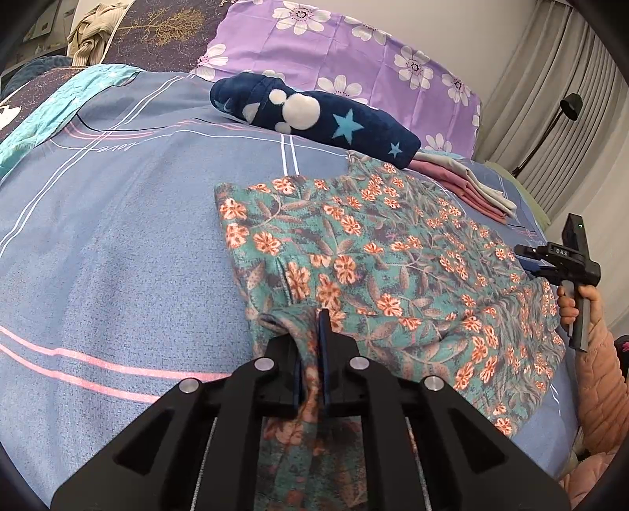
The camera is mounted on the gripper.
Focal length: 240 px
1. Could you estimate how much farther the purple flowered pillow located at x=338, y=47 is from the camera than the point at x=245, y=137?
The purple flowered pillow located at x=338, y=47 sits 0.483 m further back.
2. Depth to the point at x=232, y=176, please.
About 0.209 m.
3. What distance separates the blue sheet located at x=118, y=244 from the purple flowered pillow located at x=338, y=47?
They're about 1.127 m apart.
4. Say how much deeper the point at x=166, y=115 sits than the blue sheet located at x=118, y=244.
Looks like 0.206 m.
